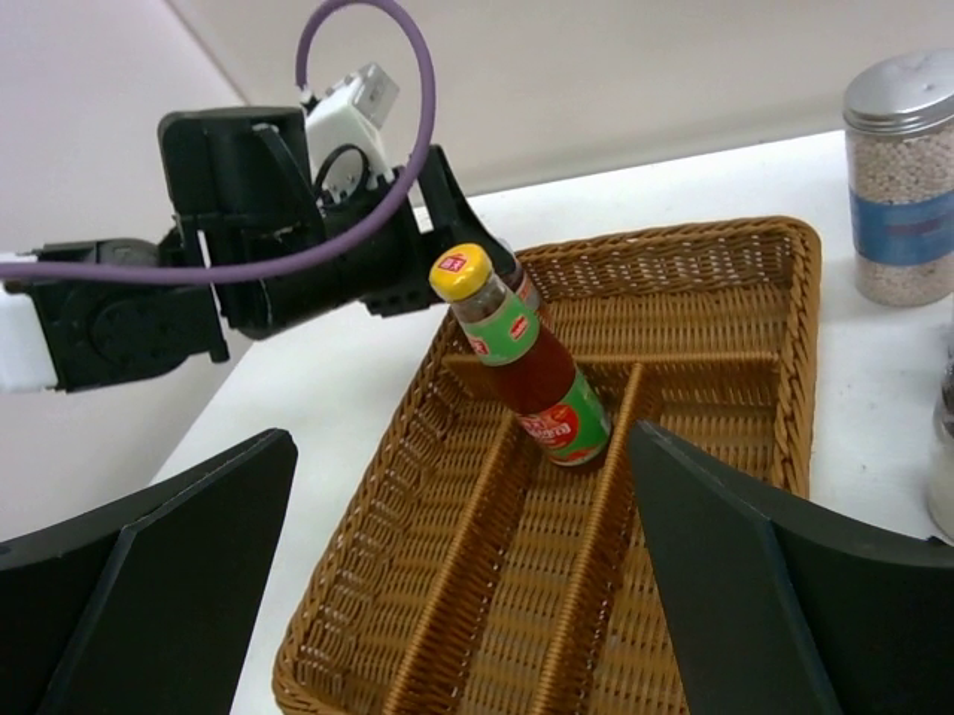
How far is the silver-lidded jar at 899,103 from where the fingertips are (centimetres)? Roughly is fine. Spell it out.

thirty-one centimetres

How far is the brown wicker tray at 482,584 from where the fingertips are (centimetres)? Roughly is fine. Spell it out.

twenty-six centimetres

